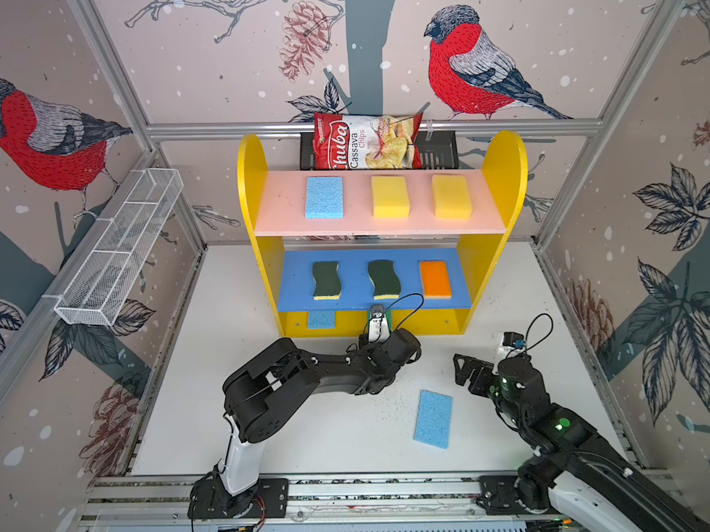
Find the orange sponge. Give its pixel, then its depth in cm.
(435, 276), 93.3 cm
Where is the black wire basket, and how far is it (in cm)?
(440, 152), 95.6 cm
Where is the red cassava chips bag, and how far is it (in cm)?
(341, 142), 89.0 cm
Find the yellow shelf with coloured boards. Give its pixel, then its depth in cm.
(331, 248), 125.5 cm
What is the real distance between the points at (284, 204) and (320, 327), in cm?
39.0
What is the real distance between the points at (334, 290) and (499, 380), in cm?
43.7
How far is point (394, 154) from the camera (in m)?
0.894
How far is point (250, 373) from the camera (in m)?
0.518
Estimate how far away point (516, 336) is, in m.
0.721
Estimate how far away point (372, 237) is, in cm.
126.9
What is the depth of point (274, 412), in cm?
48.3
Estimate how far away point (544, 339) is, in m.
0.667
